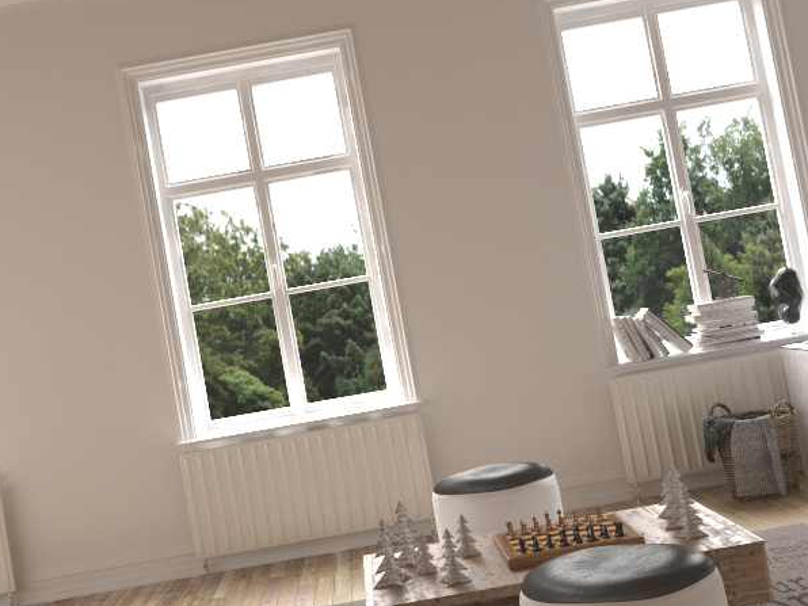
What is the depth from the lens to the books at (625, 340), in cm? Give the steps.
Edges: (613, 317), (634, 362)
True span across the view ≈ 25.2 cm
Span in pixels = √((634 − 613)² + (362 − 317)²) = 50 px
Focal length ≈ 1200 px
Depth = focal length × true span / span in pixels = 1200 × 25.2 / 50 = 604.8 cm
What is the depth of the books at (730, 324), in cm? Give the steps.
Edges: (698, 328), (756, 320)
True span across the view ≈ 29.7 cm
Span in pixels = √((756 − 698)² + (328 − 320)²) = 59 px
Depth = focal length × true span / span in pixels = 1200 × 29.7 / 59 = 604.1 cm
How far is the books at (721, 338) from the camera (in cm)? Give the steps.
Edges: (691, 340), (761, 335)
True span across the view ≈ 35.6 cm
Span in pixels = √((761 − 691)² + (340 − 335)²) = 70 px
Depth = focal length × true span / span in pixels = 1200 × 35.6 / 70 = 610.3 cm
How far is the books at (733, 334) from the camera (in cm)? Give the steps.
Edges: (699, 336), (760, 332)
True span across the view ≈ 31.3 cm
Span in pixels = √((760 − 699)² + (336 − 332)²) = 61 px
Depth = focal length × true span / span in pixels = 1200 × 31.3 / 61 = 615.7 cm
